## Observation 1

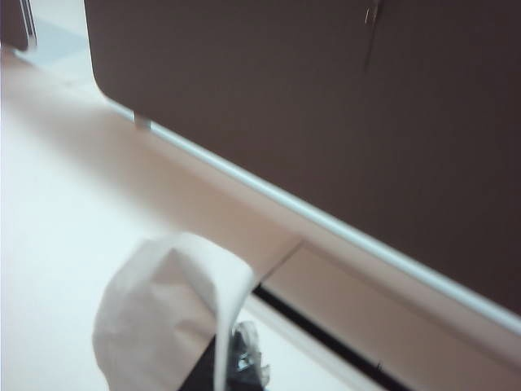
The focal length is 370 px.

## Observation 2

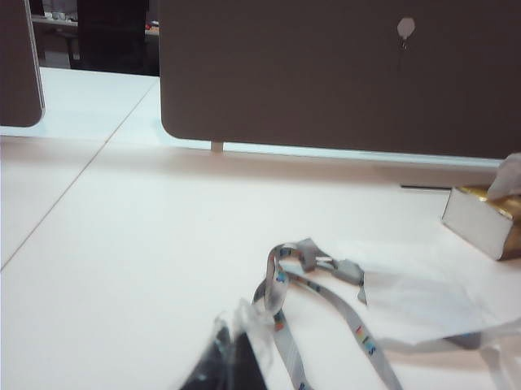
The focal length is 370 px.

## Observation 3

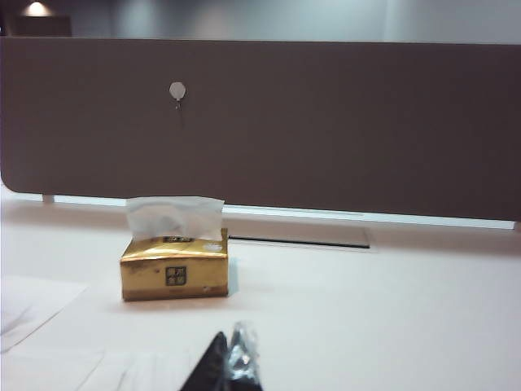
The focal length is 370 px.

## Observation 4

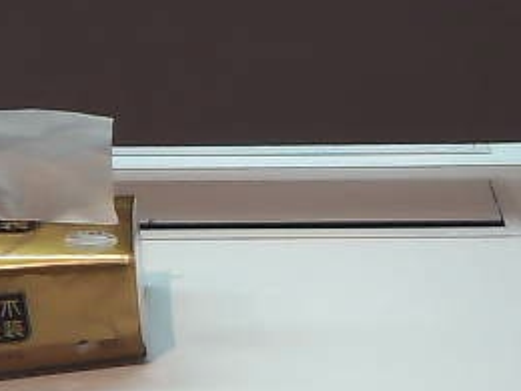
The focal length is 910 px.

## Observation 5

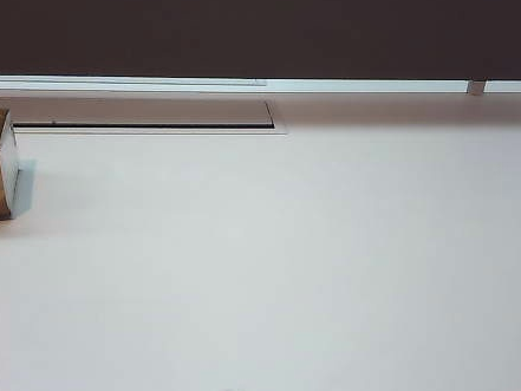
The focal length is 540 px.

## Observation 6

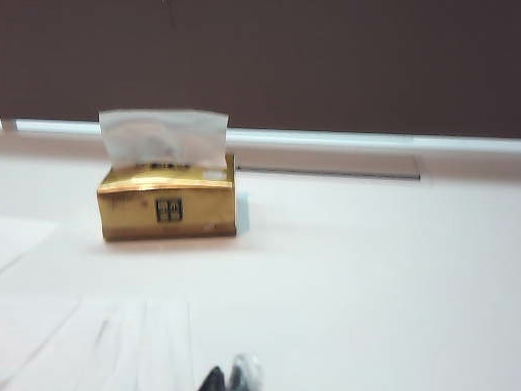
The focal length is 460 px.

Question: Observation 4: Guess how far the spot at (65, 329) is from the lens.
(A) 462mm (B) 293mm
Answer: A

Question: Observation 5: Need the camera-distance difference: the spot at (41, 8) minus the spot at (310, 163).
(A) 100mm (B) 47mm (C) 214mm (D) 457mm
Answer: A

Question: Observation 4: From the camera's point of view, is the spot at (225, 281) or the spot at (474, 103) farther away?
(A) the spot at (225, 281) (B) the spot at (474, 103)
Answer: B

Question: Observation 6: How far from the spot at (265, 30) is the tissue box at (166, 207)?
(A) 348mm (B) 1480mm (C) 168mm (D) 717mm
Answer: A

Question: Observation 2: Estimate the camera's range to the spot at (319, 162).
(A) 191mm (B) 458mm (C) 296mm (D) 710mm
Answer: D

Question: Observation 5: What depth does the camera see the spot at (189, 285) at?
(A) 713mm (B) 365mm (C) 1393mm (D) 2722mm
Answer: B

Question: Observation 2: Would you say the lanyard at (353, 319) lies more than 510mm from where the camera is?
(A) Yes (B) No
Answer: B

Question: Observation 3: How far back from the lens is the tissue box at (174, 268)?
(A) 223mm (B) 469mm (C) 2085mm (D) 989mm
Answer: B

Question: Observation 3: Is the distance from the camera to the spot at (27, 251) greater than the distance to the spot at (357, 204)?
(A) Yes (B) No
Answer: B

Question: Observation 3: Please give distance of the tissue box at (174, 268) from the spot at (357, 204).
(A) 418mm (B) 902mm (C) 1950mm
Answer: A

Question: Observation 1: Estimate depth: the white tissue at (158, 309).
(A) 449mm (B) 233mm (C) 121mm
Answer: C

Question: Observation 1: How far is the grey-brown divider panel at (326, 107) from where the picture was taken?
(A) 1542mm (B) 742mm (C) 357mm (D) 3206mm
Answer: C

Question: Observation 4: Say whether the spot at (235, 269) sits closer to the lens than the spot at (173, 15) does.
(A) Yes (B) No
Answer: A

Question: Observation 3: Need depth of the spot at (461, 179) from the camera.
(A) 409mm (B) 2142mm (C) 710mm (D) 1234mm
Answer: C

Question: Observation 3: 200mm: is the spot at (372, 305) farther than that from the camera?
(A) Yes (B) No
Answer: A

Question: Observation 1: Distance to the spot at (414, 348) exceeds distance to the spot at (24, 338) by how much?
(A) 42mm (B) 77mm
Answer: A

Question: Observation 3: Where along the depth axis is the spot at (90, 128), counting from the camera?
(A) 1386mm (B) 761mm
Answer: B

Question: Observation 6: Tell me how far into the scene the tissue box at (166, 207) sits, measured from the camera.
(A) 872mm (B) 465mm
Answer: B

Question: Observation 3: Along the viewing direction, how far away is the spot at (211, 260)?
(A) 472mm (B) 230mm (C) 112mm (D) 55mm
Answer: A

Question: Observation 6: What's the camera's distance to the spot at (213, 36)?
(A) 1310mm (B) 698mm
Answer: B

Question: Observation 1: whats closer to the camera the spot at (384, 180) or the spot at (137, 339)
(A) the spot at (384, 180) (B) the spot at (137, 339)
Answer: B

